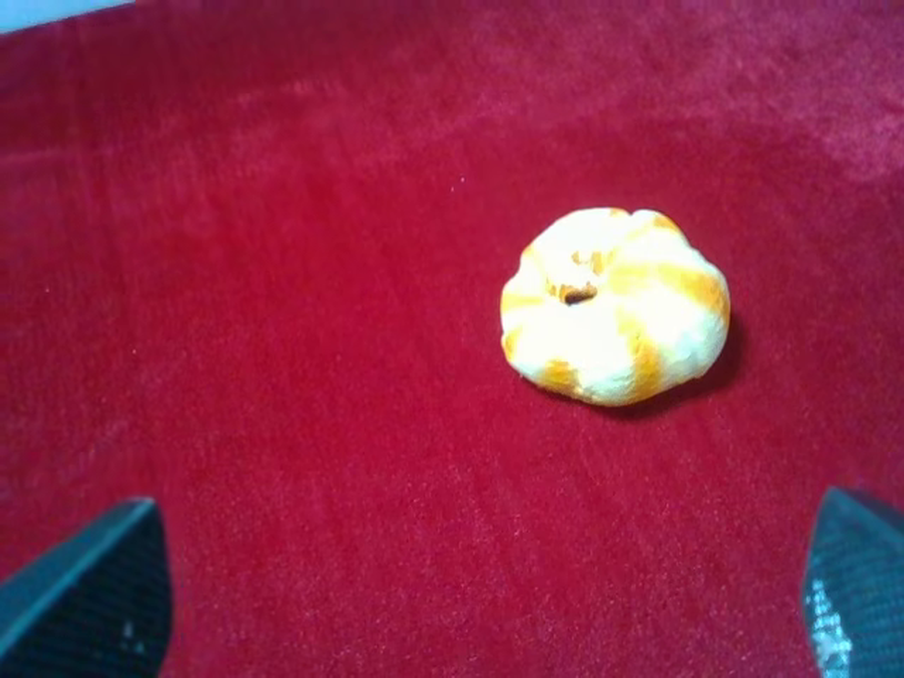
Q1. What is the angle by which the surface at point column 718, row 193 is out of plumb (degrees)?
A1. About 90 deg.

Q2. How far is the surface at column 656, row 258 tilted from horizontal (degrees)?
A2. About 12 deg.

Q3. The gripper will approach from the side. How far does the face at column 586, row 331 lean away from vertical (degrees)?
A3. About 64 deg.

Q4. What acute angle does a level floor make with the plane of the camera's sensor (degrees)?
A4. About 32 deg.

